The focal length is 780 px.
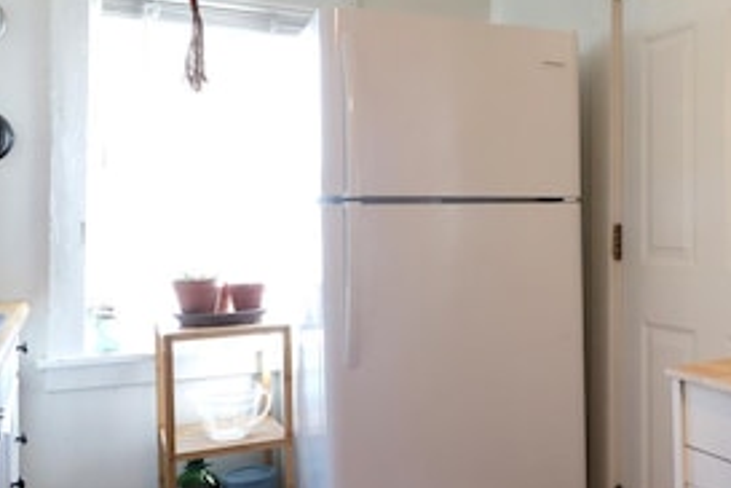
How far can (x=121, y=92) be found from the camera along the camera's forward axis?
2741mm

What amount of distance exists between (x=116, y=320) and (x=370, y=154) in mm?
1134

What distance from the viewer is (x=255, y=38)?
2.85 metres

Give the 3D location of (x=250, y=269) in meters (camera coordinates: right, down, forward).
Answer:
(-0.37, 0.09, 2.85)

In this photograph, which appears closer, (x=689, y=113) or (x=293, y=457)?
(x=689, y=113)

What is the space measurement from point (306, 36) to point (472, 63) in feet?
1.50

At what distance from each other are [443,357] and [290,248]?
61cm

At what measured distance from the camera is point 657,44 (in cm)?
211

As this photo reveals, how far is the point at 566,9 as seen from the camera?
8.24ft

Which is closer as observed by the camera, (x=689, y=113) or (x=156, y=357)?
(x=689, y=113)

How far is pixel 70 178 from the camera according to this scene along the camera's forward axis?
267 centimetres

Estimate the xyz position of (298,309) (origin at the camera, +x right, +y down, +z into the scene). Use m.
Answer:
(-0.18, 0.19, 2.40)

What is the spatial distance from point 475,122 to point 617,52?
0.53 metres

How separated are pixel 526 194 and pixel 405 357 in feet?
1.88

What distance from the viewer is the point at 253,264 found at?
2851 millimetres

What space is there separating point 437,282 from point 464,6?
1.35 meters

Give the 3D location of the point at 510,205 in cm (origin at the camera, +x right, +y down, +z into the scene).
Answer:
(42, -11, 219)

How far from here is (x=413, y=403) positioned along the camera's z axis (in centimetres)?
213

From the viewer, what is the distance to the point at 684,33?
6.56ft

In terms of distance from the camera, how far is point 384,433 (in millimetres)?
2111
